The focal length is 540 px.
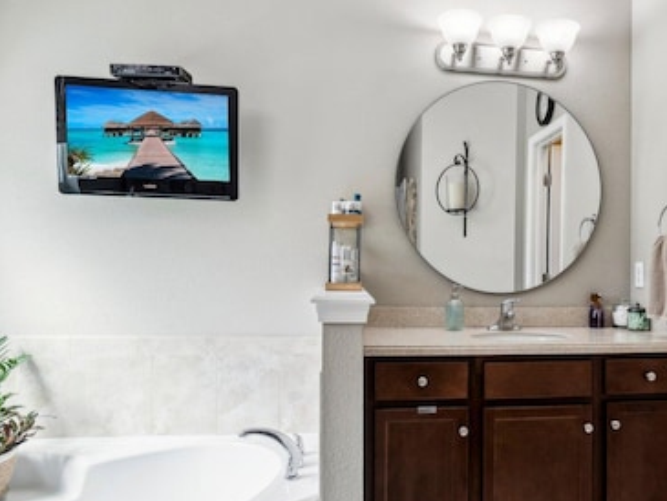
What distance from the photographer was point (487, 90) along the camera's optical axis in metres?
2.52

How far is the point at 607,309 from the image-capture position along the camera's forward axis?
7.93 feet

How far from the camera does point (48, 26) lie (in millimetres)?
2526

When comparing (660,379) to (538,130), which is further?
(538,130)

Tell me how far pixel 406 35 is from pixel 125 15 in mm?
1206

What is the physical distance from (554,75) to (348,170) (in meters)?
1.08

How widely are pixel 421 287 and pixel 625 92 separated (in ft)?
4.54

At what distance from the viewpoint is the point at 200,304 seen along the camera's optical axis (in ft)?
7.97

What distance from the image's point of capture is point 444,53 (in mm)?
2487

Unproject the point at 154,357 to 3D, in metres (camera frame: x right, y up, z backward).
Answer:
(-0.75, -0.46, -2.39)

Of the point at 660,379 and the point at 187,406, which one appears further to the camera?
the point at 187,406

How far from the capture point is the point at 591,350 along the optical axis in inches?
73.8

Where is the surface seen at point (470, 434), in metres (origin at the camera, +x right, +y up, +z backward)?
(0.50, -0.67, -1.86)

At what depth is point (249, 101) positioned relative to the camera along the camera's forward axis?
249 centimetres

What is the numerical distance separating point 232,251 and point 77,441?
999mm

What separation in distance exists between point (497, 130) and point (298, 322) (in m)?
1.28

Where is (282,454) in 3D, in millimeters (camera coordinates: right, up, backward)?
(-184, -769, -2008)

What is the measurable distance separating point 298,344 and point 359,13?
4.93 feet

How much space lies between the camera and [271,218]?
2459mm

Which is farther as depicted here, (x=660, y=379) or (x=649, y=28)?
(x=649, y=28)

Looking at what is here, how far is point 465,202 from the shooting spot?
2464mm
